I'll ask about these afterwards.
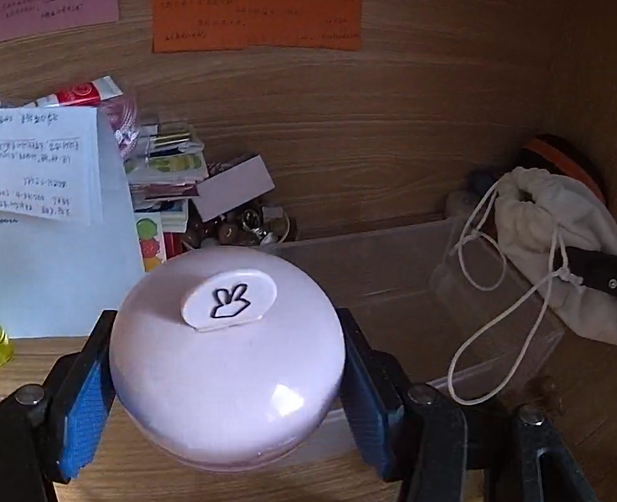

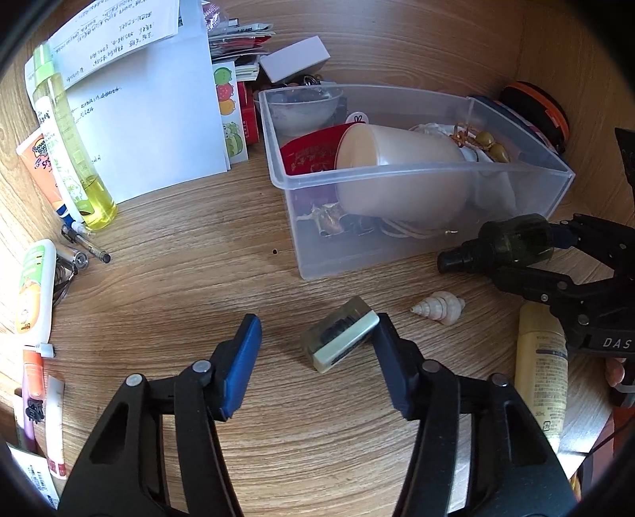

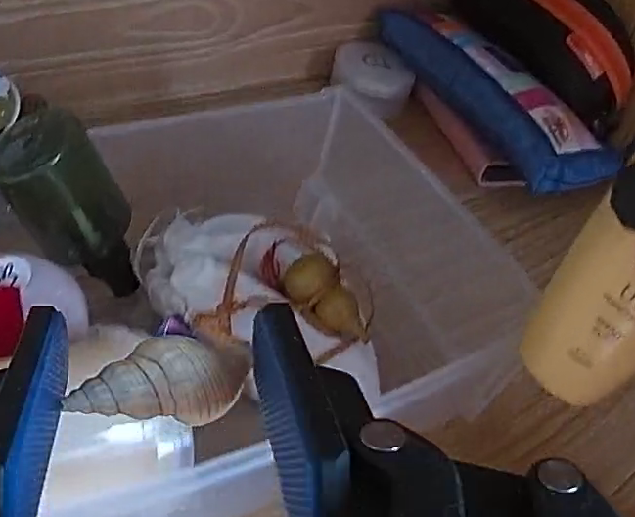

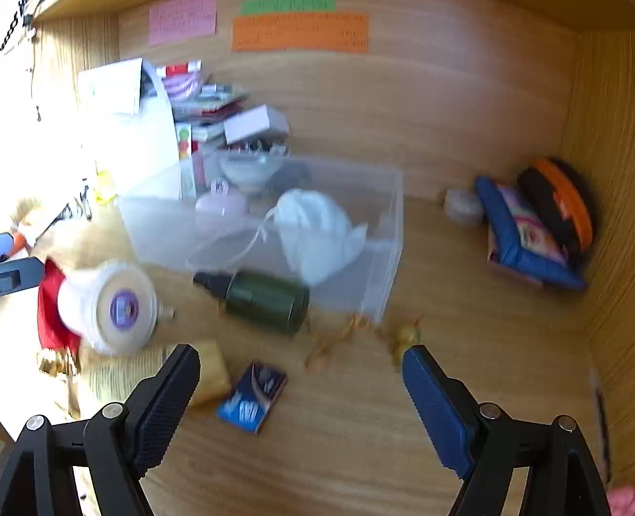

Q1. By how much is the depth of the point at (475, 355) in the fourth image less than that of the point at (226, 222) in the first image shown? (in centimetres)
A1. 13.8 cm

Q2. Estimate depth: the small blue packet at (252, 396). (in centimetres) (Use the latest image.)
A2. 16.4 cm

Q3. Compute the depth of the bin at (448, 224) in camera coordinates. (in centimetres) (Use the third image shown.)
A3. 26.8 cm

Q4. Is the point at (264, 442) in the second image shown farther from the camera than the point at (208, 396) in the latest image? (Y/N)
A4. N

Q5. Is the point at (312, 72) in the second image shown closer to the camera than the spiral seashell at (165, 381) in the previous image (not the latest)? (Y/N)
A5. N

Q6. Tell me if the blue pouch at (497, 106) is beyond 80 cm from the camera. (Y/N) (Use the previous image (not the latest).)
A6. N

